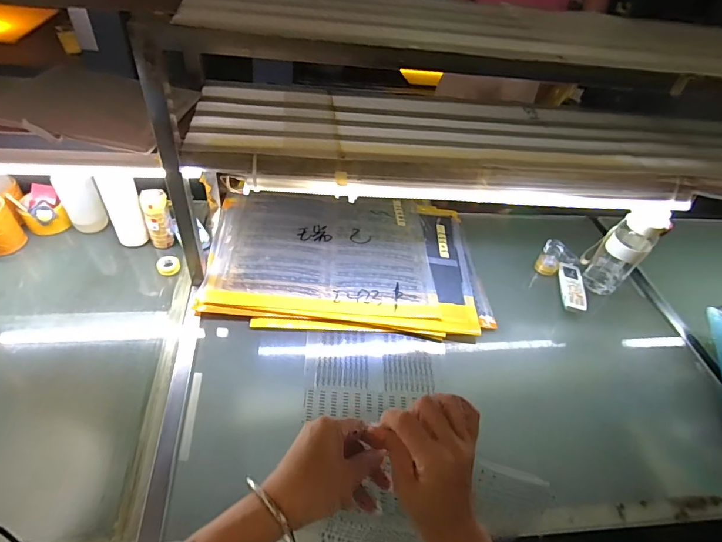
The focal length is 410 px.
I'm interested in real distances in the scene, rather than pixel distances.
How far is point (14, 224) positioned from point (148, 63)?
20.99 inches

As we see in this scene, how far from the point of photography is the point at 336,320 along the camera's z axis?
2.755ft

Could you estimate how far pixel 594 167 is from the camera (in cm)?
79.3

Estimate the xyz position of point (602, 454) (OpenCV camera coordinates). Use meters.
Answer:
(0.434, 0.331, 0.754)

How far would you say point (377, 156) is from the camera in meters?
0.711

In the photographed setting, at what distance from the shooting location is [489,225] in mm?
1086

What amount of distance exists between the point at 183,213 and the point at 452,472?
610mm

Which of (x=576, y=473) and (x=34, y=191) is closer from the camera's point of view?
(x=576, y=473)

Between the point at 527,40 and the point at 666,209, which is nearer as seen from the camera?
the point at 527,40

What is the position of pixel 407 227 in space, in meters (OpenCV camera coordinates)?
(0.120, -0.113, 1.066)

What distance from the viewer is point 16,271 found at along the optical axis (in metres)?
0.852

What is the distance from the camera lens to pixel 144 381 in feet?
2.317

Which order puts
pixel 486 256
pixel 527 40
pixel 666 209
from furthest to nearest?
1. pixel 486 256
2. pixel 666 209
3. pixel 527 40

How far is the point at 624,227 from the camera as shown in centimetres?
90.0

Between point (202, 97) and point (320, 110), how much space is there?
0.761ft

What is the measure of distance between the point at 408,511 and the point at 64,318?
74.4 cm

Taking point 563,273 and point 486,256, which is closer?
point 563,273

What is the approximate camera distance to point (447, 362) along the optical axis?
0.835m

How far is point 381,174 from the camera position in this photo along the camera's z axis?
72.4 cm

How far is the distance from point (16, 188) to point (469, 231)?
1.085m

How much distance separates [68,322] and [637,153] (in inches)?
45.06

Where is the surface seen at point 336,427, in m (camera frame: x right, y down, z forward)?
(-0.023, 0.143, 0.373)

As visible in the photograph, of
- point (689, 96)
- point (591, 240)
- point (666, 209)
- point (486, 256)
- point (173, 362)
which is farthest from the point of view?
point (689, 96)
